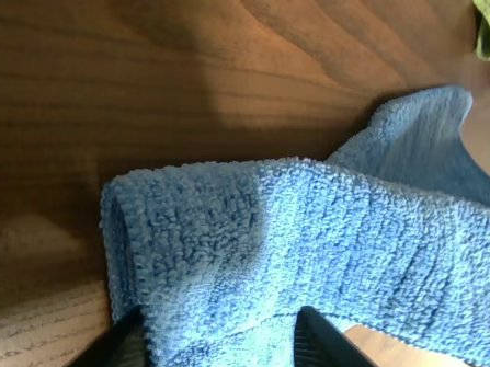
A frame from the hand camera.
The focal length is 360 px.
Query: How far above or below the gripper's pointing line is the lime-green cloth at pixel 489,43 in the wrist camera image?
A: 2.4 inches up B: 2.4 inches down
Result: A
Query: would 5 inches of forward travel leave the gripper short of the lime-green cloth at pixel 489,43
A: Yes B: No
Result: A
Query: Estimate how much forward motion is left before the fingertips come level with the blue cloth at pixel 379,236.
A: 3.4 inches B: 1.6 inches C: 0.8 inches D: 6.9 inches
Result: B
Query: side-to-side offset of the lime-green cloth at pixel 489,43 from fingertips
A: 7.9 inches to the left B: 7.9 inches to the right
Result: B
